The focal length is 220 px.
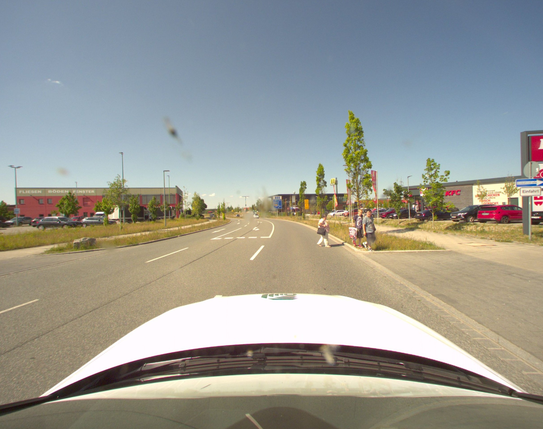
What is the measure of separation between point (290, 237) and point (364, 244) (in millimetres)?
5084

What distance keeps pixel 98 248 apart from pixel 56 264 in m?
3.30

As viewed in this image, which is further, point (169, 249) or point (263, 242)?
point (263, 242)

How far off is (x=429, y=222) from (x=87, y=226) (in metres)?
39.6

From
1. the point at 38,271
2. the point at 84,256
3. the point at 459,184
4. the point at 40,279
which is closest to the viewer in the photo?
the point at 40,279

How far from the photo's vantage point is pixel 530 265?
504 cm

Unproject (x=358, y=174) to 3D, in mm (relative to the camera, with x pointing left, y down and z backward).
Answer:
(-5213, -2392, -12788)

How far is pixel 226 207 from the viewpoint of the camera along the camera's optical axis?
52.7 meters

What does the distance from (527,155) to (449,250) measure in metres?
6.33

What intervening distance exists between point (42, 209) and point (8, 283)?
9355cm

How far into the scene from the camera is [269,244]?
1034 cm

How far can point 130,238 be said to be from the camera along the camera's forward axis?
14696mm

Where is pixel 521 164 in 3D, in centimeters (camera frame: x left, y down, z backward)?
(-1082, -215, -911)

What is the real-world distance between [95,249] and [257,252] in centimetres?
884

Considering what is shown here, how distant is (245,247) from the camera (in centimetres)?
948

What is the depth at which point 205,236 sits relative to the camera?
16.3 m

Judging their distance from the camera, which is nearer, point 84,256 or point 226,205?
point 84,256

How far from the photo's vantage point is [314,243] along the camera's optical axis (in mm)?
10580

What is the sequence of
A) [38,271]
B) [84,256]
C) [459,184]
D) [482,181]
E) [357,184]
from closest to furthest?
1. [38,271]
2. [84,256]
3. [357,184]
4. [482,181]
5. [459,184]

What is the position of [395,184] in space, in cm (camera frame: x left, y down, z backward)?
(-1336, -324, -2296)

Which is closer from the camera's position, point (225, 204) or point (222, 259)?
point (222, 259)

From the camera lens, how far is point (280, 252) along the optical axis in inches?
330

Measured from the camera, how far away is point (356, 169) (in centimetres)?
1239
